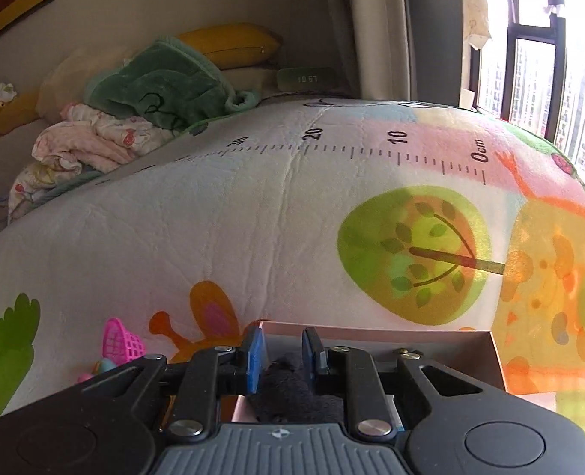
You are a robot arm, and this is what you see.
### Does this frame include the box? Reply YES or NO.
YES

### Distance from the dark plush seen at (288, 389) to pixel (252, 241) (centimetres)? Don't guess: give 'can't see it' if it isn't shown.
15.4

